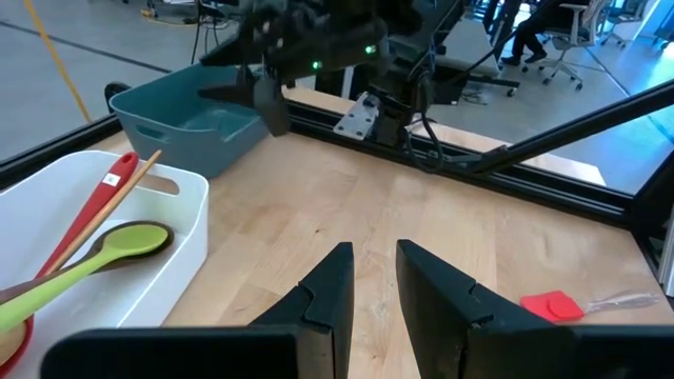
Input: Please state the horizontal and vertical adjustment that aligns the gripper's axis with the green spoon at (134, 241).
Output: left by 19.3 cm, then down by 8.7 cm
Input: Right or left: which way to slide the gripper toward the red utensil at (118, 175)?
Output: left
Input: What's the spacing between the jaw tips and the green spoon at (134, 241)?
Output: 27.2 cm
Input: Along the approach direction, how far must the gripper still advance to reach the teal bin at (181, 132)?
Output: 26.8 cm
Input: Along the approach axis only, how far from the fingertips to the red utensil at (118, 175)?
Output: 18.2 cm
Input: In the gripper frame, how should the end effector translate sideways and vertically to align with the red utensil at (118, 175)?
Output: left by 20.1 cm, then down by 2.9 cm
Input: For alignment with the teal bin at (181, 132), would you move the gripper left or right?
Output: left
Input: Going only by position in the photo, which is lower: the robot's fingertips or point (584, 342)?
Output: point (584, 342)
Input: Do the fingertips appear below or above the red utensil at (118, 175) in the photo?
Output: below
